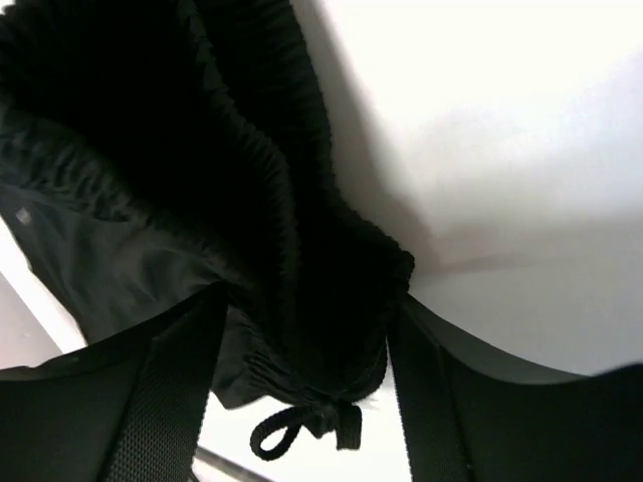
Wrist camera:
| the surface at column 512, row 300 distance from the surface at column 74, row 175 (centimetres) | 13.9 |
| camera-to-surface at column 512, row 300 distance (centimetres) | 11.7 |
| the surface at column 601, row 149 depth (from camera) (centimetres) | 8.6 |
| the surface at column 397, row 267 depth value (centimetres) | 12.9 |
| front-most of the surface at column 153, row 310, the surface at column 595, row 123 | surface at column 595, row 123 |
| the surface at column 243, row 131 depth (centimetres) | 12.2 |
